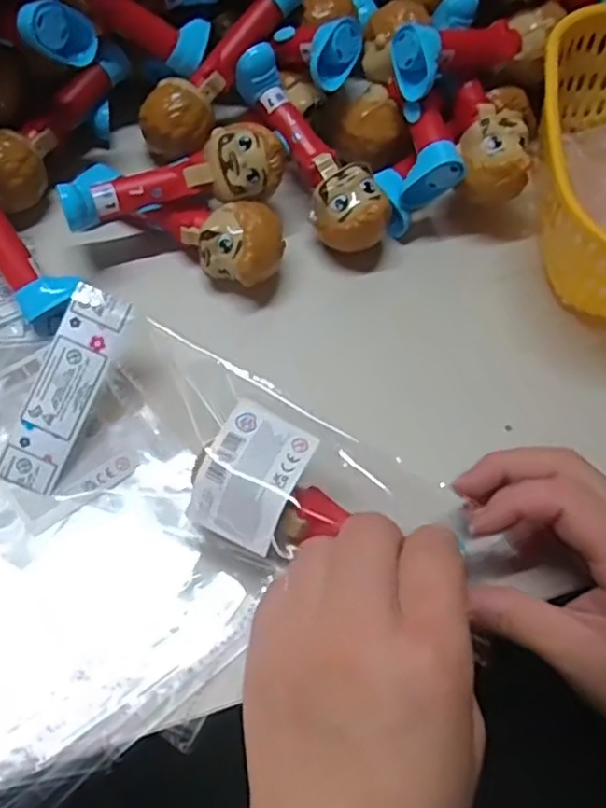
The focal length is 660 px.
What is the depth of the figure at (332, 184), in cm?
37.2
